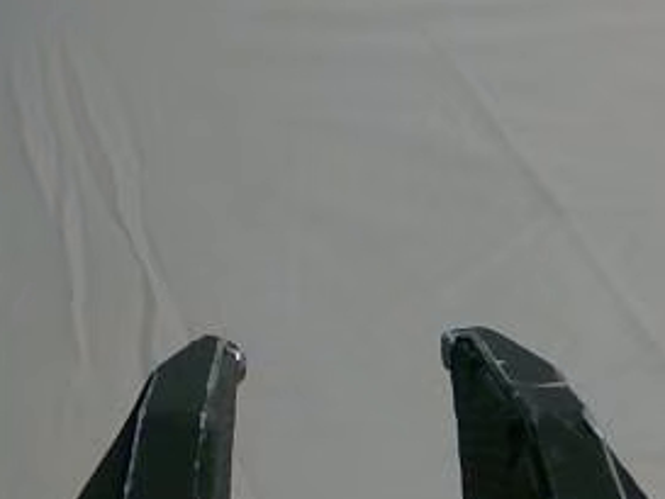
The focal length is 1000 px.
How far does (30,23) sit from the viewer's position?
786 mm

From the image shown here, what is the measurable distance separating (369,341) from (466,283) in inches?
2.63

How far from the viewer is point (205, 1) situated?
0.789 m

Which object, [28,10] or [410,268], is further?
[28,10]

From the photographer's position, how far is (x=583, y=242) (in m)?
0.580

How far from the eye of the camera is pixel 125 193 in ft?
2.120

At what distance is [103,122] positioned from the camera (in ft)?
2.293

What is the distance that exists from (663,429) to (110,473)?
452mm

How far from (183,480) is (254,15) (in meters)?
0.723

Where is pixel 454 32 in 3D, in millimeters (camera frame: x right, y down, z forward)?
(88, -159, 741)

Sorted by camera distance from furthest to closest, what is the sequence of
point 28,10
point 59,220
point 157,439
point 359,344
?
1. point 28,10
2. point 59,220
3. point 359,344
4. point 157,439

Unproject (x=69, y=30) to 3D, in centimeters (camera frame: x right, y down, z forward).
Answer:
(-20.8, -17.3, 77.8)

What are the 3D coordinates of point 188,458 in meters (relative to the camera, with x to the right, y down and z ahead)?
(-0.012, 0.018, 0.083)

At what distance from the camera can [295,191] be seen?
2.083 ft

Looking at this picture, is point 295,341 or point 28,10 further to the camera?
point 28,10

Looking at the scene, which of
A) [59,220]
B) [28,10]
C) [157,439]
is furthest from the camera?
[28,10]

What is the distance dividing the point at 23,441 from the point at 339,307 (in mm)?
187

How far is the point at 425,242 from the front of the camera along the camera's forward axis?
1.947 ft

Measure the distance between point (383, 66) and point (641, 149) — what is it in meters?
0.191

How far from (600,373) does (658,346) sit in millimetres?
35

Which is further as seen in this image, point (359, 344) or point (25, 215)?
point (25, 215)

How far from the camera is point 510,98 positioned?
26.83 inches

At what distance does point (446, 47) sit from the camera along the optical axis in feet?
2.394
